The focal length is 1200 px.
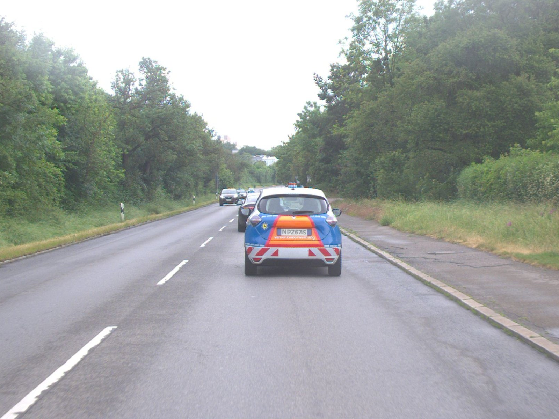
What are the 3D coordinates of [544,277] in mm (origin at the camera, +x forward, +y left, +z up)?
(18456, -4080, -1042)

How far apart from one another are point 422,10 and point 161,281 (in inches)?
2286

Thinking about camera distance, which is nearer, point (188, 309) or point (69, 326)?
point (69, 326)

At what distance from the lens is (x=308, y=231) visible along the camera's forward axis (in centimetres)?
1989

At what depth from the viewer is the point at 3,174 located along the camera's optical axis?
44.0 metres

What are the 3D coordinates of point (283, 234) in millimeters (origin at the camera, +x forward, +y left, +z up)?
(19902, -59, -420)

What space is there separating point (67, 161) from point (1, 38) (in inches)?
940

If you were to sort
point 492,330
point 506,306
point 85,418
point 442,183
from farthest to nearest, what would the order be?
point 442,183, point 506,306, point 492,330, point 85,418

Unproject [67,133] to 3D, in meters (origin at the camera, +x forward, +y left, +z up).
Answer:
(56.90, 10.07, 3.58)

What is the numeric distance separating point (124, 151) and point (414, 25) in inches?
819

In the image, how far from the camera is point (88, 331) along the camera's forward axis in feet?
42.2

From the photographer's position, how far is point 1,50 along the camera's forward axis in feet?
119

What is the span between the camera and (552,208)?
3262 cm

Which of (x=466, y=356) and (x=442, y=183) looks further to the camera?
(x=442, y=183)

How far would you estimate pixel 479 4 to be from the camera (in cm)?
6266

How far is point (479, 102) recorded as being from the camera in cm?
4979

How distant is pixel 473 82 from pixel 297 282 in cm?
3319

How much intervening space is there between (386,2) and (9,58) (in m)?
43.1

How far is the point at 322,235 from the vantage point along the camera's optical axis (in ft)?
65.4

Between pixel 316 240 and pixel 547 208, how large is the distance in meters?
15.8

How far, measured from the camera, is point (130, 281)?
1990 centimetres

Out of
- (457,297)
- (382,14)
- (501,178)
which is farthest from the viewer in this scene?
(382,14)

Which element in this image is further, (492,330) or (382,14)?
(382,14)
